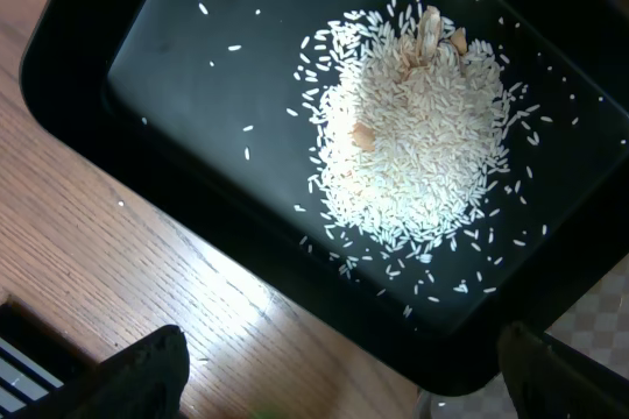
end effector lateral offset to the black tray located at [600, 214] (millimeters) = 139 right
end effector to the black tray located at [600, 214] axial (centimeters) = 10.8
